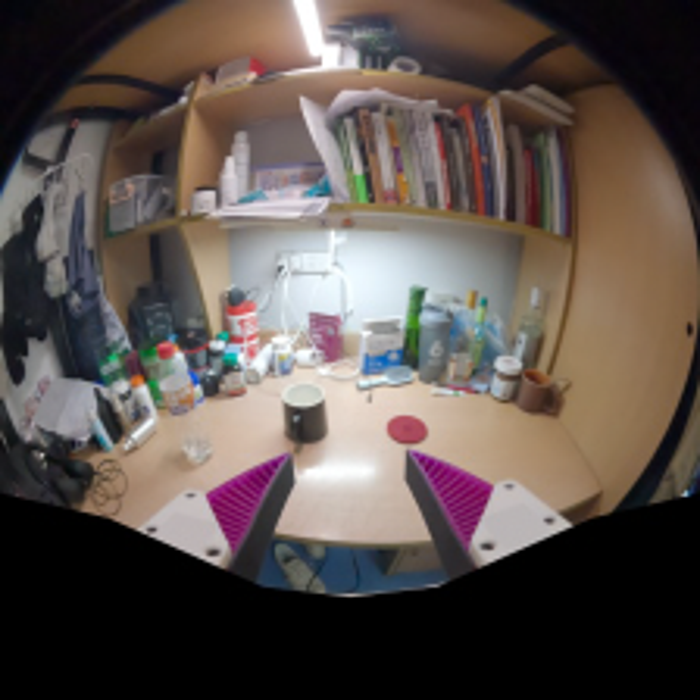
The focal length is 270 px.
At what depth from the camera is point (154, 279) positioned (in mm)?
889

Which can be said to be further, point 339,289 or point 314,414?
point 339,289

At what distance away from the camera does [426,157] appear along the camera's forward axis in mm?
500

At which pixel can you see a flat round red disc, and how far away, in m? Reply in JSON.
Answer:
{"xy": [404, 429], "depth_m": 0.600}

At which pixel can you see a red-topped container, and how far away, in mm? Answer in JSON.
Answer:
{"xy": [242, 320], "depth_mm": 803}

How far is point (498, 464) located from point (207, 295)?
0.878 m

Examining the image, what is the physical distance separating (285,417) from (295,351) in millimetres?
408

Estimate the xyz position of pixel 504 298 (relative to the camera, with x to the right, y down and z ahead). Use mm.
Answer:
(609, -200, 954)

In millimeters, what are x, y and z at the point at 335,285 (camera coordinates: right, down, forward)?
(-58, -228, 977)

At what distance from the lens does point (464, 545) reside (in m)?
0.063

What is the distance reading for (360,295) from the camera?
98.7 centimetres

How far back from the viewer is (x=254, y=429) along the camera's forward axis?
58.0 cm

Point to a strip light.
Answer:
(314,26)

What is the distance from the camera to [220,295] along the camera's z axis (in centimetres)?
79.9

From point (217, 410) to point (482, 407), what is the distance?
0.708 meters

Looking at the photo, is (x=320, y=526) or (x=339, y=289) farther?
(x=339, y=289)

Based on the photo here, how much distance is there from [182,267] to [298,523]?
3.358 ft

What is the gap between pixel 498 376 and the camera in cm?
69.1

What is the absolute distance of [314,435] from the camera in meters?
0.553

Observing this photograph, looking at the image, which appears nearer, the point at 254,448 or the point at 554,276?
the point at 254,448
